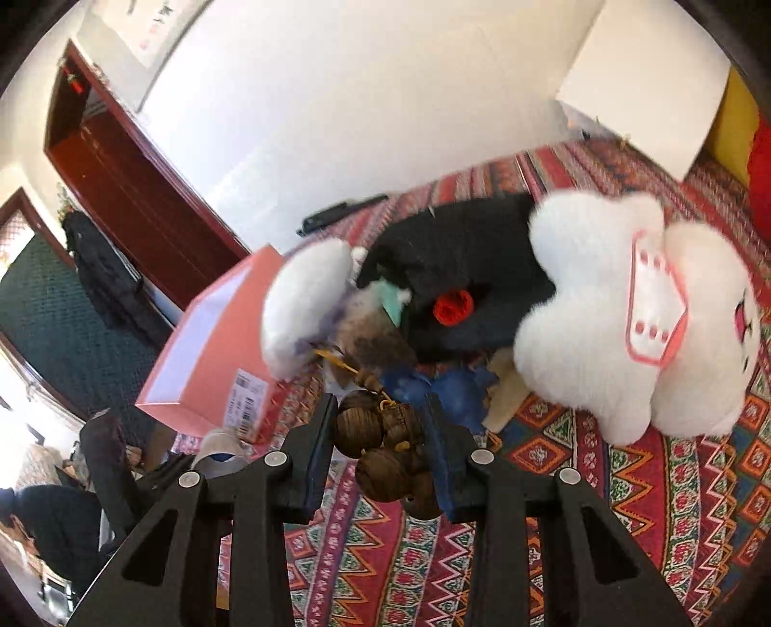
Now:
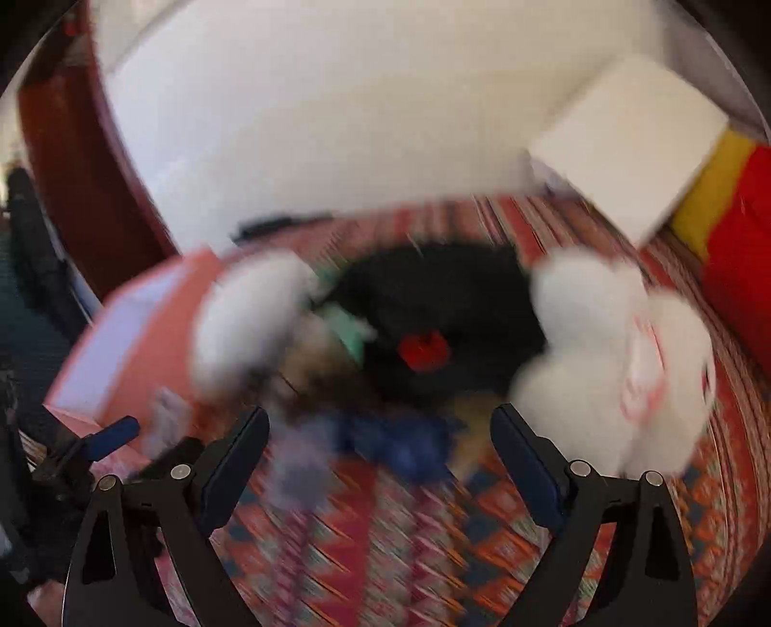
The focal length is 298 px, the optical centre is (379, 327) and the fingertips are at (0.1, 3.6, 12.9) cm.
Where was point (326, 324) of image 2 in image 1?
[371, 296]
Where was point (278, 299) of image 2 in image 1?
[328, 279]
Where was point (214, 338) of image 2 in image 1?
[275, 322]
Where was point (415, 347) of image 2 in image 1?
[444, 305]
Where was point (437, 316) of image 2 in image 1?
[459, 272]
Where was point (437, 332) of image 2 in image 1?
[462, 287]
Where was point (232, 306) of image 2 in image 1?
[287, 292]
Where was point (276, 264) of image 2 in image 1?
[321, 248]
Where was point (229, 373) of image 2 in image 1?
[292, 351]
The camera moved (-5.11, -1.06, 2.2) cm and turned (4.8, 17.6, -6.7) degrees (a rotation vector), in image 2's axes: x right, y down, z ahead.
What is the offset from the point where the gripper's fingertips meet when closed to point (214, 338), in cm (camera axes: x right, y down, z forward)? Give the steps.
Match in image 1: (275, 322)
Lens distortion: too large to triangulate
Estimated depth ≈ 21.4 cm
Right of the camera ≈ -13.4 cm
Down from the camera ≈ 0.9 cm
From the fingertips = (right, down, depth) - fingertips = (-13.4, 0.9, 21.4) - (0.1, 3.6, 12.9) = (-13.5, -2.7, 8.5) cm
If I closed now, would that point be between the fingertips? no
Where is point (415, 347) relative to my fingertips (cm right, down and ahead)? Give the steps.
Match in image 1: (444, 305)
Lens distortion: small
Corrected for the turn = (444, 305) rotated by (-4.8, -17.6, 6.7) degrees = (352, 333)
Parallax in x = 352 - 415 = -63 px
Pixels from centre = 352 - 379 = -27 px
Depth = (focal length · move right - pixels from centre · move ahead) / parallax = (298 · (-5.11) - (-27) · 2.2) / (-63) = (-1522.78 - (-59.4)) / (-63) = -1463.38 / (-63) = 23.2 cm
Right of the camera = (x - centre x) · depth / focal length = (415 - 379) · 23.2 / 298 = 2.8 cm
Down from the camera = (y - centre y) · depth / focal length = (347 - 327) · 23.2 / 298 = 1.6 cm
From the fingertips = (right, down, depth) - fingertips = (2.8, 1.6, 23.2) - (0.1, 3.6, 12.9) = (2.7, -2.0, 10.3) cm
If I closed now, would that point be between the fingertips? no
